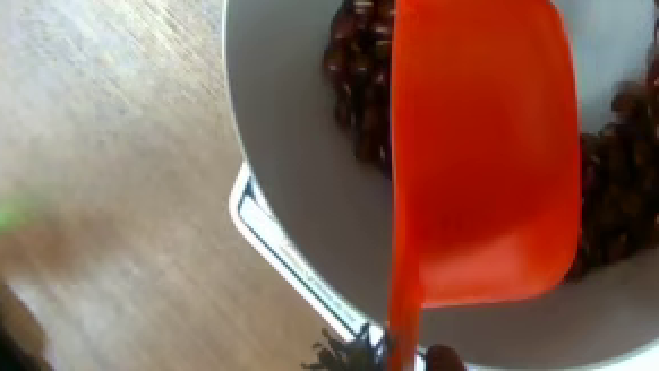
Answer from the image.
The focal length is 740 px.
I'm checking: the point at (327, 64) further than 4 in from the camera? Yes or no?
Yes
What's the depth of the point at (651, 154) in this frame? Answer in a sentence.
It's roughly 6.0 in from the lens.
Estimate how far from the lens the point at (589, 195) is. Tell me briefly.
Close to 6.5 in.
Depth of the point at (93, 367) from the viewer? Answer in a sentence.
The camera is 16.4 in from the point at (93, 367).
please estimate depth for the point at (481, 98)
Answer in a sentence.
The camera is 4.2 in from the point at (481, 98).
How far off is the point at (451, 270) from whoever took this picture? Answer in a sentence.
I'd estimate 4.2 in.
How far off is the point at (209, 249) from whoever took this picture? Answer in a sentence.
The point at (209, 249) sits about 13.1 in away.
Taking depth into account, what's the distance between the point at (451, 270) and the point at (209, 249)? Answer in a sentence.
They're about 9.2 in apart.
